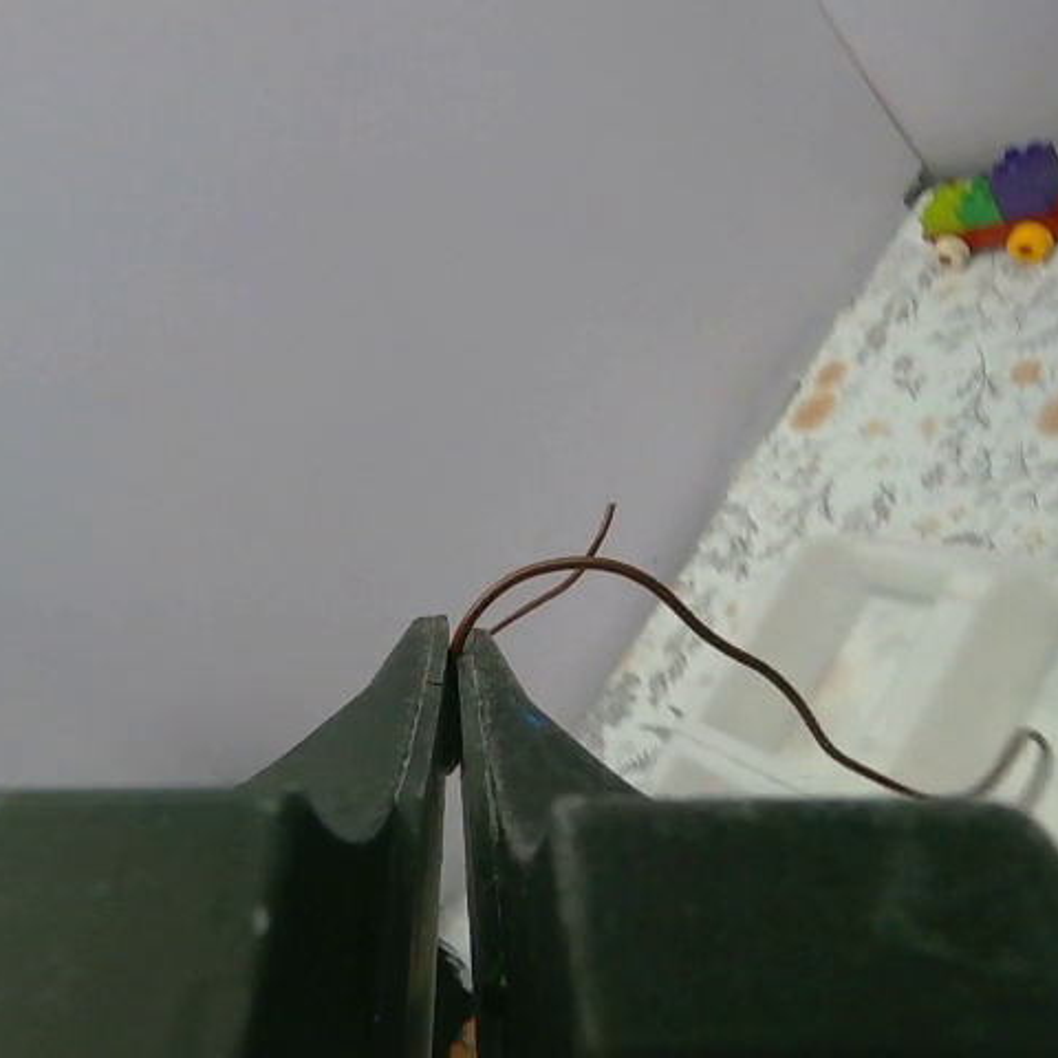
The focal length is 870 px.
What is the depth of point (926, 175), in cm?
80.4
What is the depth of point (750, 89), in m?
0.708
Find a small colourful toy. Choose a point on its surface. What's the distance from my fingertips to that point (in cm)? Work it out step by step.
Where the fingertips would meet: at (455, 641), depth ≈ 14.9 cm
Small colourful toy: at (1021, 208), depth ≈ 62.1 cm
Forward = object depth − fingertip depth = 62.1 − 14.9 = 47.2 cm
Right of the fingertips ≈ 40.7 cm
Down from the fingertips ≈ -25.7 cm
Straight-line distance = √(forward² + right² + down²) = √(47.2² + 40.7² + (-25.7)²) = 67.4 cm
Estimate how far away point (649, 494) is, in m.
0.719
